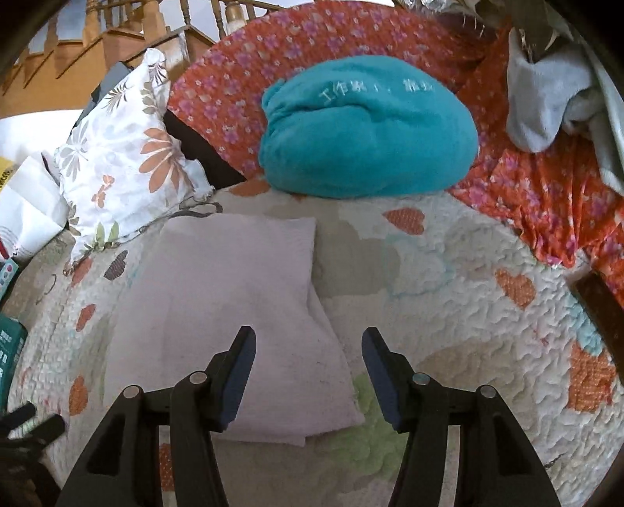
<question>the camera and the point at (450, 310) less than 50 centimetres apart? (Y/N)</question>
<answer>Y.</answer>
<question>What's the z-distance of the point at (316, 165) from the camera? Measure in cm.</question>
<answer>Approx. 30.7 centimetres.</answer>
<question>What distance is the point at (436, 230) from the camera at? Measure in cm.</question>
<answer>Approx. 27.5 centimetres.</answer>
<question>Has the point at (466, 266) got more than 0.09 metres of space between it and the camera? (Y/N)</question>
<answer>Y.</answer>
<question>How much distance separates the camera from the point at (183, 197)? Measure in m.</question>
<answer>Approx. 0.433 metres.</answer>
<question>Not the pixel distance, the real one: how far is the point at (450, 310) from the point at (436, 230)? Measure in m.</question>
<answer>Approx. 0.122 metres.</answer>
